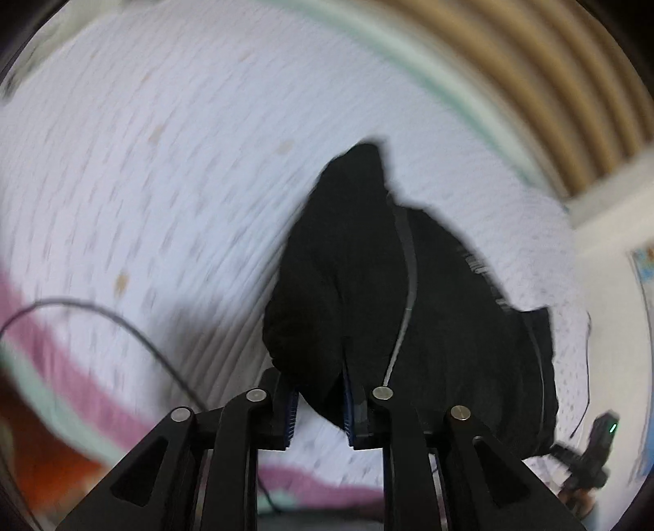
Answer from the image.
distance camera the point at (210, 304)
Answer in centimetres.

I'd say 24.5 centimetres.

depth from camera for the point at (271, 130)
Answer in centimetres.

Its depth is about 36.9 centimetres.

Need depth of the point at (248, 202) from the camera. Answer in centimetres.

Estimated at 30.2 centimetres.

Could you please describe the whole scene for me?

A black garment with a zip lies bunched up on a pale, patterned sheet with pink and mint green near its edges. Black gripper jaws reach in from the bottom of the picture, and a dark cable curves in from the left. A ribbed tan surface is at the upper right, and another black device with a small green light is at the lower right.

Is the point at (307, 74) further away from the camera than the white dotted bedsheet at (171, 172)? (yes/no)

yes

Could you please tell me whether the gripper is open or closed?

The gripper appears to be open.

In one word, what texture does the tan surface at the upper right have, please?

Ribbed

